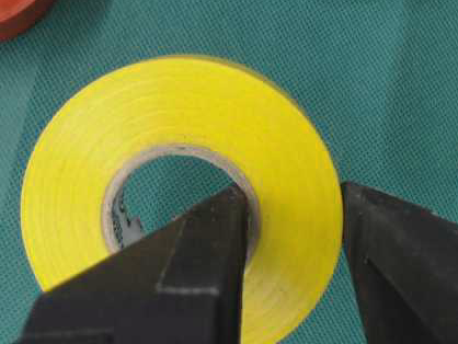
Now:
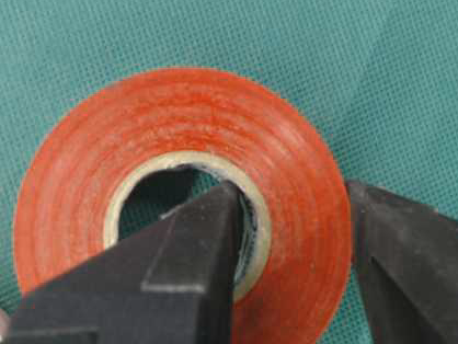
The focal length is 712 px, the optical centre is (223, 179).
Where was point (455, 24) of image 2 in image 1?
out of view
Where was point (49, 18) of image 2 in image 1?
out of view
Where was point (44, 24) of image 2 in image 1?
out of view
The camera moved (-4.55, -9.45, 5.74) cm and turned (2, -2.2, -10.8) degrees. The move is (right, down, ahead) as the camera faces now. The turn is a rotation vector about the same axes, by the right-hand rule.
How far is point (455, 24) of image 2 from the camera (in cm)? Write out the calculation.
Match in image 1: out of view, so can't triangulate
Estimated depth: about 18.6 cm
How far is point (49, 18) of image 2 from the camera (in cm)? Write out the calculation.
Match in image 1: out of view, so can't triangulate
Estimated depth: about 17.1 cm
